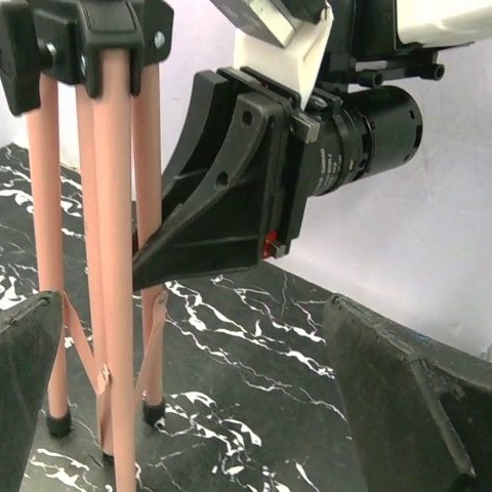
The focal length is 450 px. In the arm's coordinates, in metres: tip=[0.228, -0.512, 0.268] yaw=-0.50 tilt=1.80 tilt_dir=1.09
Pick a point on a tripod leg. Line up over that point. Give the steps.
Tripod leg: at (112, 107)
Going straight down, the gripper lands: below the picture
Gap right in the picture ≈ -0.032 m
Gap up in the picture ≈ 0.037 m
Picture right, in the arm's axes = (cos(yaw), sin(yaw)) = (cos(-0.50), sin(-0.50)) = (0.878, -0.479)
Picture up, in the arm's axes = (-sin(yaw), cos(yaw)) = (0.479, 0.878)
Move = gap right × picture right + gap up × picture up = -0.032 × (0.878, -0.479) + 0.037 × (0.479, 0.878) = (-0.010, 0.048) m
New position = tip + move = (0.228, -0.512) + (-0.010, 0.048) = (0.218, -0.464) m
Distance to move = √((-0.010)² + 0.048²) = 0.049 m
Lined up before the move (within 0.02 m)? 0.049 ≥ 0.02, so no
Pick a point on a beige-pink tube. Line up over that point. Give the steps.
Beige-pink tube: at (148, 194)
Going straight down, the gripper lands: below the picture
Gap right in the picture ≈ -0.021 m
Gap up in the picture ≈ 0.089 m
Picture right, in the arm's axes = (cos(yaw), sin(yaw)) = (cos(-0.50), sin(-0.50)) = (0.878, -0.479)
Picture up, in the arm's axes = (-sin(yaw), cos(yaw)) = (0.479, 0.878)
Move = gap right × picture right + gap up × picture up = -0.021 × (0.878, -0.479) + 0.089 × (0.479, 0.878) = (0.024, 0.088) m
New position = tip + move = (0.228, -0.512) + (0.024, 0.088) = (0.252, -0.424) m
Distance to move = √(0.024² + 0.088²) = 0.091 m
Lined up before the move (within 0.02 m)? 0.091 ≥ 0.02, so no
